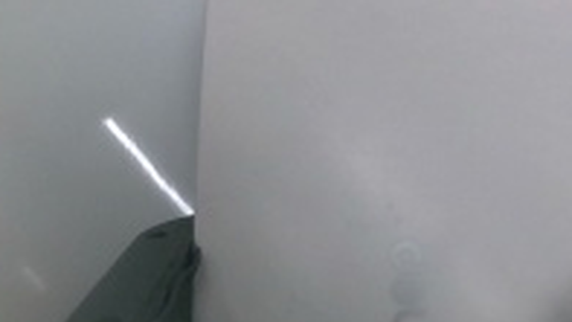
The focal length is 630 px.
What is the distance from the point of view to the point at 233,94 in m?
0.092

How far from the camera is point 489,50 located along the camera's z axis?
8.9cm

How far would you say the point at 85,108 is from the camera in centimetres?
12.9

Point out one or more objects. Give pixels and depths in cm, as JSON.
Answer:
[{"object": "eraser", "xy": [402, 250], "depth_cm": 8.2}]

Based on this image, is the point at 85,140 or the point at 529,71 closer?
the point at 529,71

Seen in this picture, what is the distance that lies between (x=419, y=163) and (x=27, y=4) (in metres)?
0.092

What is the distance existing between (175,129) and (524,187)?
2.73 inches

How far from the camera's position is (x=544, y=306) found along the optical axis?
0.078m

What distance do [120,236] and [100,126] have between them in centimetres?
2.2

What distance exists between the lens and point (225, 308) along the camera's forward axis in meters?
0.083

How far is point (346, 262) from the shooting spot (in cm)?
8.2

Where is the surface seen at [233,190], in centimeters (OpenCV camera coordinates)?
(-0.7, 0.4, 8.7)

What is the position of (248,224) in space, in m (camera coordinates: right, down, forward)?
(-0.005, 0.009, 0.086)

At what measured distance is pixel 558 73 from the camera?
87mm

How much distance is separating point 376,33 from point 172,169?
0.052m

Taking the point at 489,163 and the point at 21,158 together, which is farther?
the point at 21,158

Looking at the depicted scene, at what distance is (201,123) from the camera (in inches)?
3.59

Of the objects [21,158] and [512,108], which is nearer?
[512,108]
